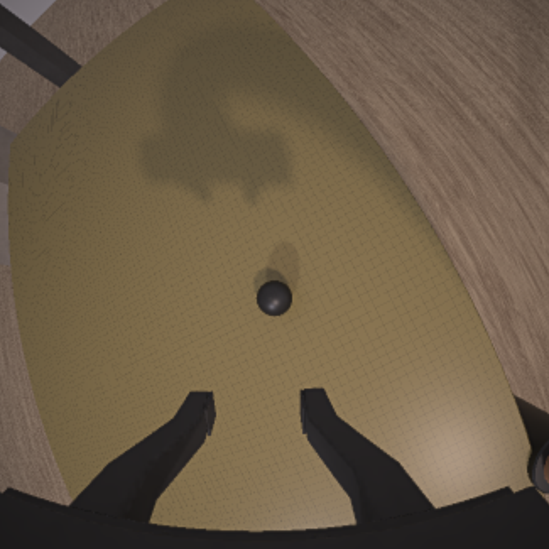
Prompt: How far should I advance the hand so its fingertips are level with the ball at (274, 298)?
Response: Approx. 24.1 centimetres.

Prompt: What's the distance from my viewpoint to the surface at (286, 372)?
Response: Approx. 39.8 centimetres.

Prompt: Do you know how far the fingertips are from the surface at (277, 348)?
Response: Approx. 27.6 centimetres.

